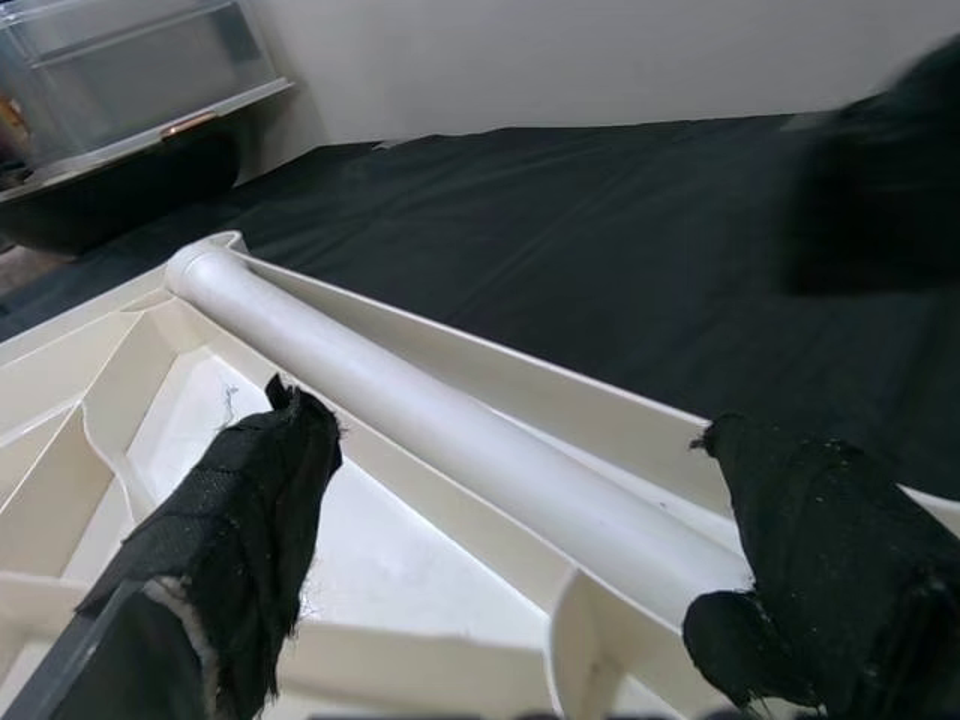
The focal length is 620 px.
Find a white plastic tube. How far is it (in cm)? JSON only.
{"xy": [641, 554], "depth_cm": 13.5}
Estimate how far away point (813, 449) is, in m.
0.080
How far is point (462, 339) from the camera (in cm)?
22.1
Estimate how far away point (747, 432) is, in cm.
9.4
